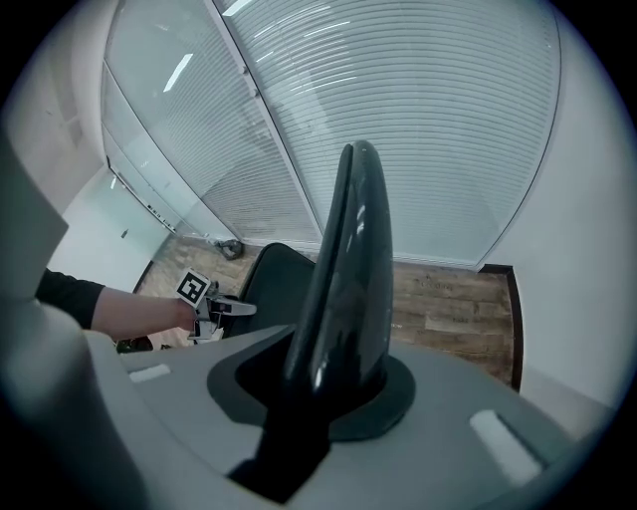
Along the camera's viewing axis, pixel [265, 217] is 115.3 cm out.
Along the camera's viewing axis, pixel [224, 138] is 63.5 cm out.
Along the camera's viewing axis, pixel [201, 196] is 117.2 cm out.
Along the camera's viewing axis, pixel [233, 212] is 123.9 cm out.
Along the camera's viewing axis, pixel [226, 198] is 109.3 cm out.
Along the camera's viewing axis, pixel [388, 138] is 44.8 cm out.
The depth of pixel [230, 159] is 75.5 cm.
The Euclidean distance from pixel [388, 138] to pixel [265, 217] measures 99.2 cm.
